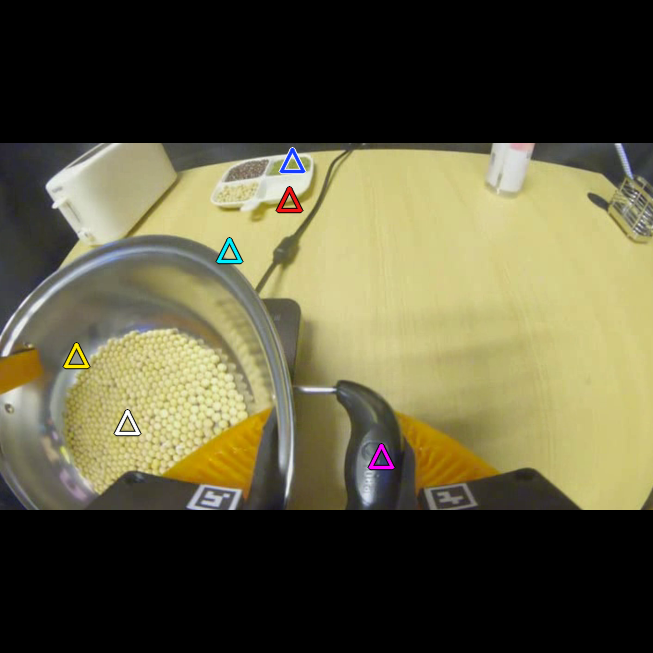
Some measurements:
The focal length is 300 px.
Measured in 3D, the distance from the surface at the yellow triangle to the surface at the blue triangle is 47 cm.
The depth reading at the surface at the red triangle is 38 cm.
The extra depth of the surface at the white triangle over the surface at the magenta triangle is 9 cm.
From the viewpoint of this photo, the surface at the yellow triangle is 21 cm away.
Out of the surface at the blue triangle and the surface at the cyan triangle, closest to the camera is the surface at the cyan triangle.
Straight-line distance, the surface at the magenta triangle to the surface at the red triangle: 38 cm.
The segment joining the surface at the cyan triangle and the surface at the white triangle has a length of 26 cm.
